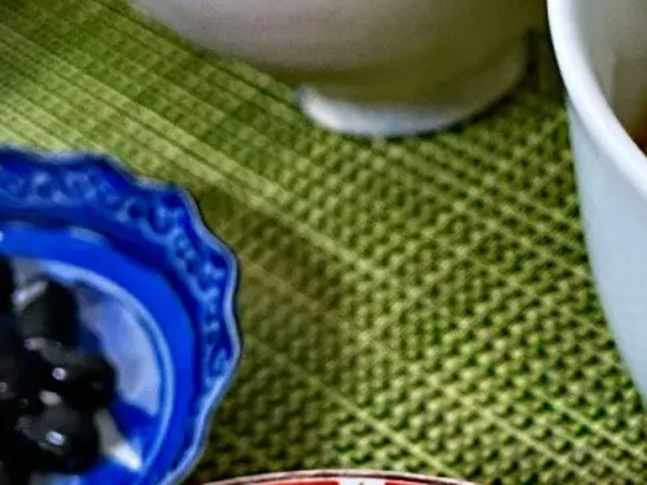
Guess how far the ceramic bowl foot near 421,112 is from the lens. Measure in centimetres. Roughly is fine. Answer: About 41 cm.
